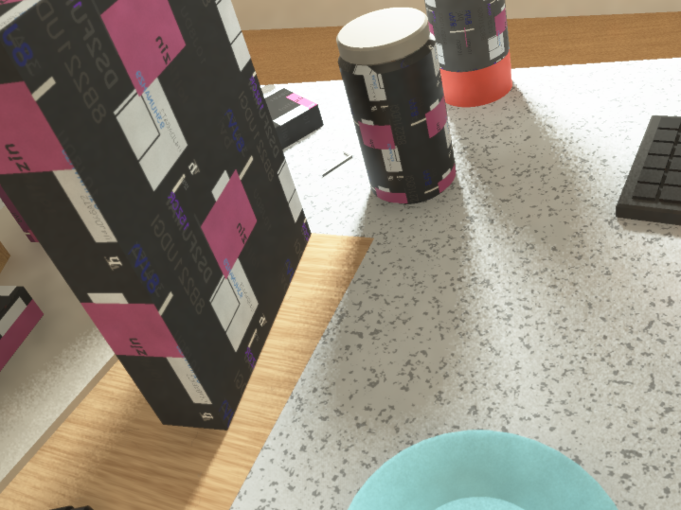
The jar at x=398, y=104 appears at a camera distance of 53.4 cm.
The surface at x=641, y=50 lies at a distance from the jar at x=398, y=104 of about 207.7 cm.
Taking depth into account, the surface at x=384, y=207 and the surface at x=2, y=213 are 44.0 cm apart.
Along the camera's viewing axis, the surface at x=384, y=207 is 61.0 cm out.
Relative to the camera, the surface at x=430, y=472 sits at a depth of 39.1 cm.
The image puts the surface at x=522, y=58 at a depth of 244.5 cm.
